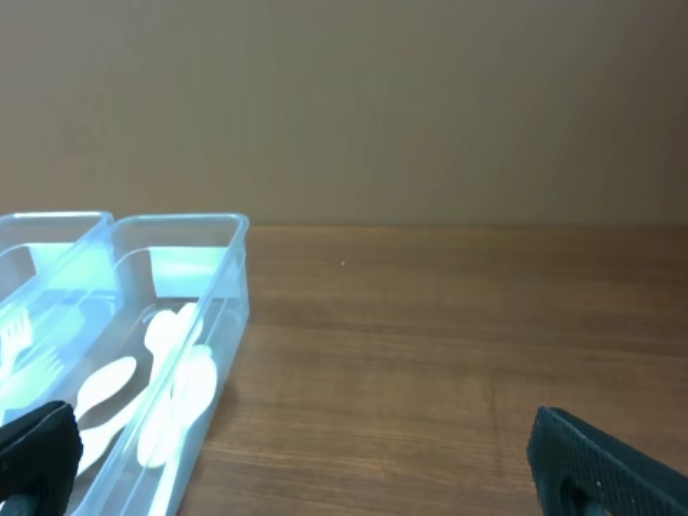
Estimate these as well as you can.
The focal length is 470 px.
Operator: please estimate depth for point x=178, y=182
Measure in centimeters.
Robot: Around 63.5 cm
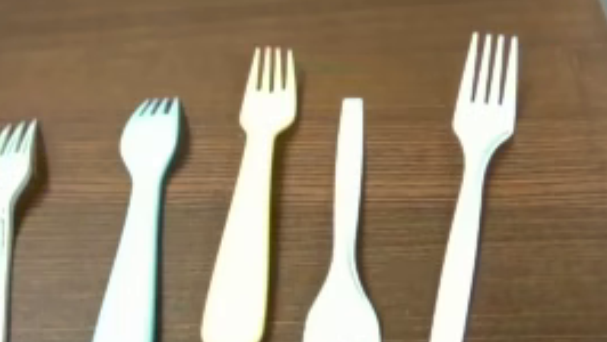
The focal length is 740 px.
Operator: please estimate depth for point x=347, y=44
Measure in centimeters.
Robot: Around 38.4 cm
